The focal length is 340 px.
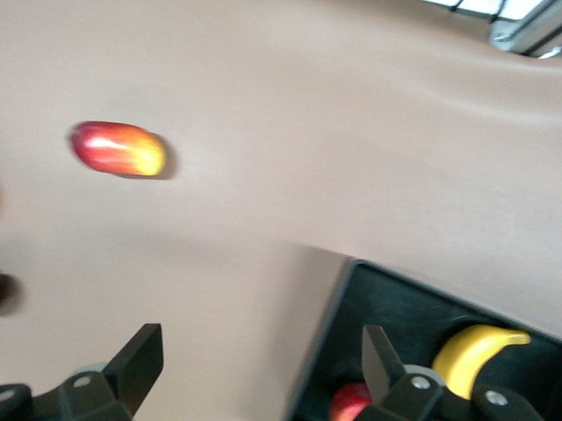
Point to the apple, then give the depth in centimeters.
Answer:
(349,405), 37.7 centimeters

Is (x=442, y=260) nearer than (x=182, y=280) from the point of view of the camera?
Yes

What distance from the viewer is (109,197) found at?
1.518ft

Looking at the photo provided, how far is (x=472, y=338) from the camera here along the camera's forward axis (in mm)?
399

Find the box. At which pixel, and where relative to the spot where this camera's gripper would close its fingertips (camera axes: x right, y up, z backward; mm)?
(413, 316), offset (174, -67, -265)

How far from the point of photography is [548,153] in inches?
16.35

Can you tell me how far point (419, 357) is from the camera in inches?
16.93

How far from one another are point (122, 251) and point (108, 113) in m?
0.189

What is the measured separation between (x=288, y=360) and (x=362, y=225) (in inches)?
7.95

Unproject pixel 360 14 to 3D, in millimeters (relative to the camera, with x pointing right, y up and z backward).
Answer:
(98, 255, -431)

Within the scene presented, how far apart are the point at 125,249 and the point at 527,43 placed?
55.9cm

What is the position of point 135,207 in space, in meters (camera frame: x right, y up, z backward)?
(-0.201, 0.009, -0.460)

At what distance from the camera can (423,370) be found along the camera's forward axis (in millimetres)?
117

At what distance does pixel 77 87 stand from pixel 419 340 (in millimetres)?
566

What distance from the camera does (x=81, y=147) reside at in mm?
408

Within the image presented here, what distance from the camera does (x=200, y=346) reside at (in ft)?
1.496

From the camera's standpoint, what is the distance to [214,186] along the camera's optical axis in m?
0.450
